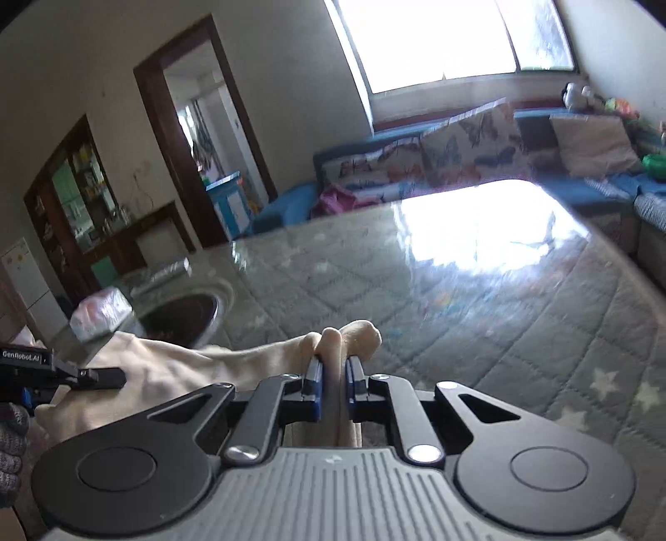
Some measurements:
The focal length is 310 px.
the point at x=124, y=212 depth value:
7 ft
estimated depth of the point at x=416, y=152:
5 ft
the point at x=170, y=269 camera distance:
2 ft
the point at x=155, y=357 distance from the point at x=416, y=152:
6 ft
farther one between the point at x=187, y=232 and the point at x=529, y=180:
The point at x=187, y=232
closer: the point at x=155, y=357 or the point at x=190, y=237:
The point at x=155, y=357
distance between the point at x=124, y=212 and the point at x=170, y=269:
8 ft
